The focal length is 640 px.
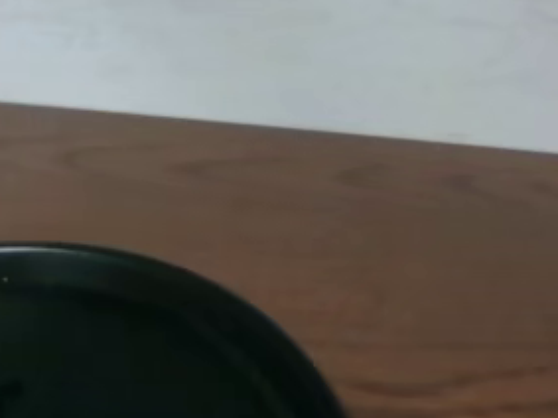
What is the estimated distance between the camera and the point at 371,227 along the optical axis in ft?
1.550

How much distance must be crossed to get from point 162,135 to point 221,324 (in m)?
0.283

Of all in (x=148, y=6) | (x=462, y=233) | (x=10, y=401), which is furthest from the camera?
(x=148, y=6)

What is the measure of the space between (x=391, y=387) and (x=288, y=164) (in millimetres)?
263

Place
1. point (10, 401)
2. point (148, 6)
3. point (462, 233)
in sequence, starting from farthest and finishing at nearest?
point (148, 6), point (462, 233), point (10, 401)

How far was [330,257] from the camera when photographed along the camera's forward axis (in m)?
0.436

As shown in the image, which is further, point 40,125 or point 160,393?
point 40,125

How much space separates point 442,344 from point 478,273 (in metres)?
0.083

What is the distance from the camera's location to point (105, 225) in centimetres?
45.5

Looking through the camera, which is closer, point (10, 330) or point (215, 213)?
point (10, 330)

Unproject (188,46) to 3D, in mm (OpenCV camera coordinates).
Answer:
(-82, -149, 593)

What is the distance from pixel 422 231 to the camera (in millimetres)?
471

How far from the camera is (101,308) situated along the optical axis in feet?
1.211

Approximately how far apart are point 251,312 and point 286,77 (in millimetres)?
301

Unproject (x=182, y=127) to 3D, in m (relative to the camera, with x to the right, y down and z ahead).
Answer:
(-0.091, -0.078, 0.616)

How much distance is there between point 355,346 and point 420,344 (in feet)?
0.126

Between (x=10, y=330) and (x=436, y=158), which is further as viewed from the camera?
(x=436, y=158)

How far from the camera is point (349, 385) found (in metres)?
0.333

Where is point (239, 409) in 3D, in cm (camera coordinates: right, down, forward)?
(-1.9, 9.7, 31.2)

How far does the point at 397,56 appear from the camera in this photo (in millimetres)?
578

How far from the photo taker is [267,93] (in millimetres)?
608

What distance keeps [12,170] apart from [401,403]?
0.363 meters

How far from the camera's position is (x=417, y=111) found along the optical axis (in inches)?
23.73
